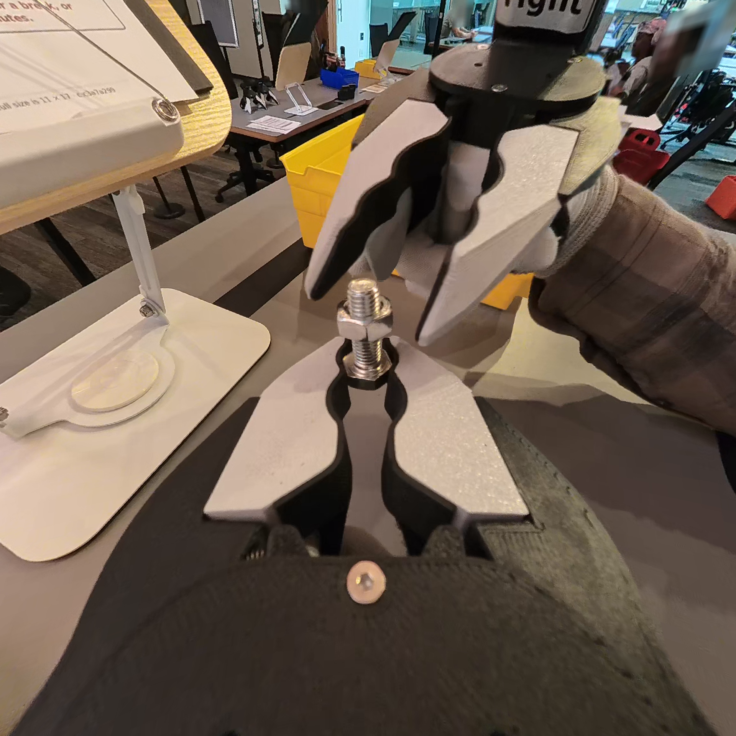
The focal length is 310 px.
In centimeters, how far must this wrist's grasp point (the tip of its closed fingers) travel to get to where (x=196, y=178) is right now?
390.6

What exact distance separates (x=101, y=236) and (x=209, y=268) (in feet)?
9.409

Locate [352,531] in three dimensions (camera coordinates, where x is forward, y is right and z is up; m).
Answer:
(0.205, -0.010, -0.109)

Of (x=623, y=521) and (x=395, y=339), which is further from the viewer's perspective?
(x=623, y=521)

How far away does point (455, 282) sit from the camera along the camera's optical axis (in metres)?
0.089

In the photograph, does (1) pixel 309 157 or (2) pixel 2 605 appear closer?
(2) pixel 2 605

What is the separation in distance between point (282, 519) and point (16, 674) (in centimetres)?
22.4

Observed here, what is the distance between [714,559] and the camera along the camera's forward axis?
0.673 ft

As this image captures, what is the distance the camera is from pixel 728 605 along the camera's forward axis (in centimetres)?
19.0

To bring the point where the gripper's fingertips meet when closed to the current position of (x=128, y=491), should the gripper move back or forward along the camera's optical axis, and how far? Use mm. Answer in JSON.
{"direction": "forward", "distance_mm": 66}

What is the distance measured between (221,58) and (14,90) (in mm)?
3333

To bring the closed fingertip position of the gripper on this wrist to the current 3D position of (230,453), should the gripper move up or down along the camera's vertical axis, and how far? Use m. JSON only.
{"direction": "down", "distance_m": 0.031}

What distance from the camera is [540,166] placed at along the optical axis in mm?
105

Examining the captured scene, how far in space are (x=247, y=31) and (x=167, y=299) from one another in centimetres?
497.7

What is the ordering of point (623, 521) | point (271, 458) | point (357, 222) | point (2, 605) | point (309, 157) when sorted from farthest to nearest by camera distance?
point (309, 157) > point (623, 521) > point (2, 605) > point (357, 222) > point (271, 458)

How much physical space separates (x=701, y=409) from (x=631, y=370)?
52mm

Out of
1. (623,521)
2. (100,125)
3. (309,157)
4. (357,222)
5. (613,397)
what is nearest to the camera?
(357,222)

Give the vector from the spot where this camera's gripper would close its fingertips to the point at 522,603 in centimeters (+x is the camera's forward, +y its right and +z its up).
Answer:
(-9.6, 2.3, -4.6)

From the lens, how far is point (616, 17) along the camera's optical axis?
13.799 ft

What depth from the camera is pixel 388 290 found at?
365 mm

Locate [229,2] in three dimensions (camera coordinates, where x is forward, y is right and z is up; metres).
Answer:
(2.390, -1.076, 2.826)

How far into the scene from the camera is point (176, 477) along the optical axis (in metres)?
0.070

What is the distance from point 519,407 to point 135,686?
28.4 cm

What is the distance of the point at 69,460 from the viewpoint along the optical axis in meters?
0.220

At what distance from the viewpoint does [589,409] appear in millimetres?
275

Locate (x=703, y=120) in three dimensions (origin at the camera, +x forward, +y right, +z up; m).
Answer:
(3.834, 4.172, 3.077)
